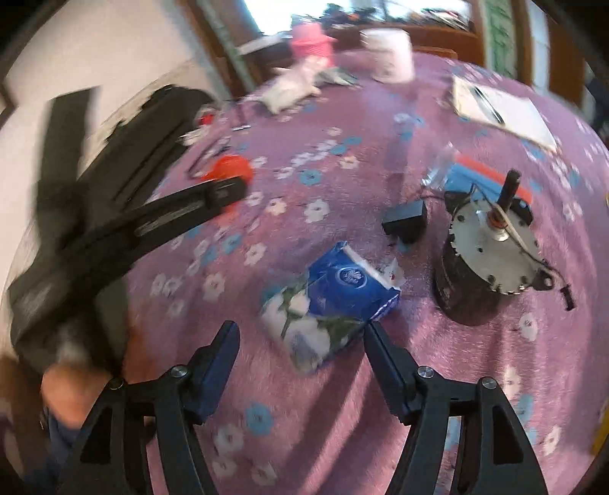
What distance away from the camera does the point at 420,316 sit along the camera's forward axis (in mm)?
128

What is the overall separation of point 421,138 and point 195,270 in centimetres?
27.7

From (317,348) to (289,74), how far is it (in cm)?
42.3

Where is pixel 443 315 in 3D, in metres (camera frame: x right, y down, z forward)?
(0.089, 0.032, 0.123)

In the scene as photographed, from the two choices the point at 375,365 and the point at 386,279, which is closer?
the point at 375,365

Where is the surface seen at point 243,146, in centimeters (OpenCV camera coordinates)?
(-8.4, -17.4, 31.1)

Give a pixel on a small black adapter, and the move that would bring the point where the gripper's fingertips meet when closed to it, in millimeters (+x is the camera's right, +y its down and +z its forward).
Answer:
[405, 223], offset (71, -63, 18)

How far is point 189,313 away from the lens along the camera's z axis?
0.188 meters

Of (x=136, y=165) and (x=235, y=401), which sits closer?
(x=235, y=401)

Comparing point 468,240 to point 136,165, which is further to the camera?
point 136,165

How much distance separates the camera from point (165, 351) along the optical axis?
0.574 feet

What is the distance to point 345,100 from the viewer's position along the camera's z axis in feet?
0.997

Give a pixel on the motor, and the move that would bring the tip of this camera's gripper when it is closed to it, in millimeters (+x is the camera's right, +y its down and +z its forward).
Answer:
[491,251], offset (89, -42, -47)

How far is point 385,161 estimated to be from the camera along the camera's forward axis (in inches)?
8.07

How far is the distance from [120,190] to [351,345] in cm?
120.7

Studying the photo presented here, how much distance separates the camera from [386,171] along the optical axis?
198mm

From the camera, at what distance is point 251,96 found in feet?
1.352

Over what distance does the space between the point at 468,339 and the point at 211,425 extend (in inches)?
7.18

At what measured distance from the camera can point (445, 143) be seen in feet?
0.635

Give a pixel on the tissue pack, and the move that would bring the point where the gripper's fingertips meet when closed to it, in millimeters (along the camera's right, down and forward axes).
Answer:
(331, 297), offset (16, -17, -1)
